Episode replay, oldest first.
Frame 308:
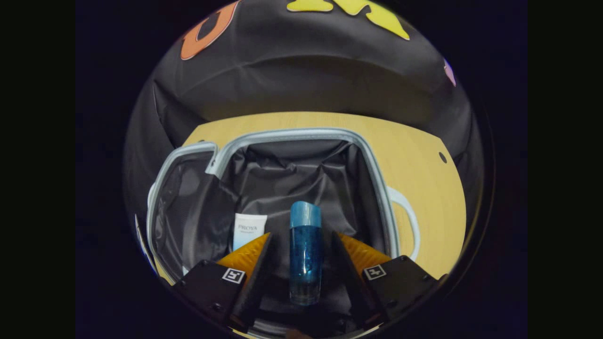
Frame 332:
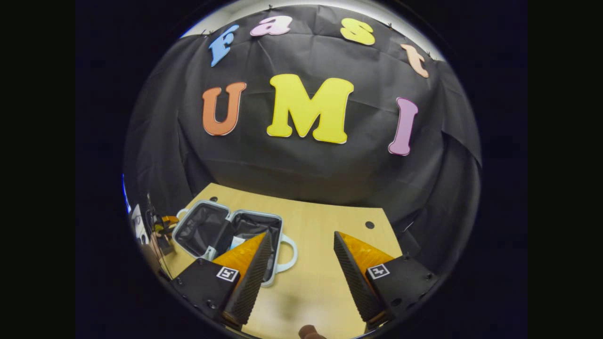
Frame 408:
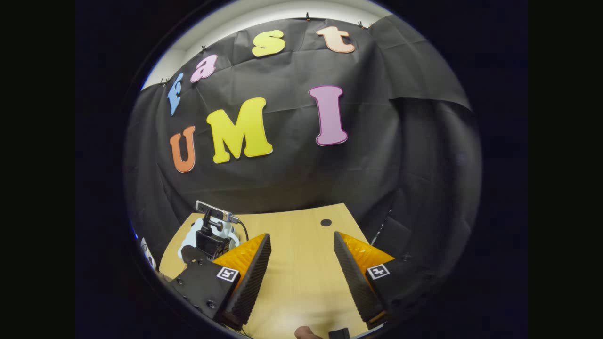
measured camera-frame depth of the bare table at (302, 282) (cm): 36
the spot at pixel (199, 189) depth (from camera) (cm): 82
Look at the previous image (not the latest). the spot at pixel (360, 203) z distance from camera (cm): 76
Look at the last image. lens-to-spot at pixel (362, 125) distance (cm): 68
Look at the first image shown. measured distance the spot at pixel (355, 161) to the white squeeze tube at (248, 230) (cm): 21
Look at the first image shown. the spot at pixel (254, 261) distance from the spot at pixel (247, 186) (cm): 18
